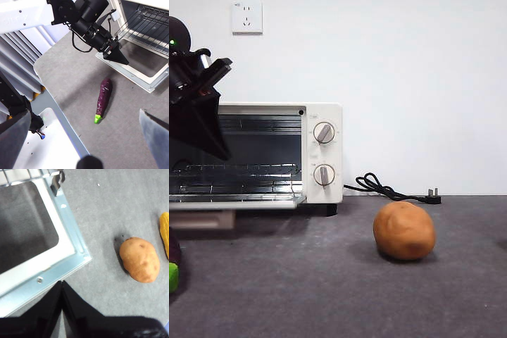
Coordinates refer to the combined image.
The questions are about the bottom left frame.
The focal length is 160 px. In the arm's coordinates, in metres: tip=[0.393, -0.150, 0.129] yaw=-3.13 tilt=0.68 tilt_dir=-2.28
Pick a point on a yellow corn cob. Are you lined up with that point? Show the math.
Yellow corn cob: at (166, 233)
Where the gripper would land, going straight down: (33, 286)
Gap right in the picture ≈ 0.349 m
Gap up in the picture ≈ 0.112 m
Picture right, in the arm's axes = (cos(yaw), sin(yaw)) = (cos(-3.13), sin(-3.13)) = (-1.000, -0.012)
Picture up, in the arm's axes = (-sin(yaw), cos(yaw)) = (0.012, -1.000)
Move = gap right · picture right + gap up · picture up = 0.349 · (-1.000, -0.012) + 0.112 · (0.012, -1.000) = (-0.348, -0.116) m
New position = tip + move = (0.393, -0.150) + (-0.348, -0.116) = (0.045, -0.266) m
Length of the move = √((-0.348)² + (-0.116)²) = 0.367 m
Lined up (within 0.02 m)? 0.367 ≥ 0.02, so no
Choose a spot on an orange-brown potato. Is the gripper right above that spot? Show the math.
Orange-brown potato: at (140, 259)
Where the gripper would land, going straight down: (33, 286)
Gap right in the picture ≈ 0.199 m
Gap up in the picture ≈ 0.039 m
Picture right, in the arm's axes = (cos(yaw), sin(yaw)) = (cos(-3.13), sin(-3.13)) = (-1.000, -0.012)
Picture up, in the arm's axes = (-sin(yaw), cos(yaw)) = (0.012, -1.000)
Move = gap right · picture right + gap up · picture up = 0.199 · (-1.000, -0.012) + 0.039 · (0.012, -1.000) = (-0.199, -0.041) m
New position = tip + move = (0.393, -0.150) + (-0.199, -0.041) = (0.194, -0.191) m
Length of the move = √((-0.199)² + (-0.041)²) = 0.203 m
Lined up (within 0.02 m)? 0.203 ≥ 0.02, so no
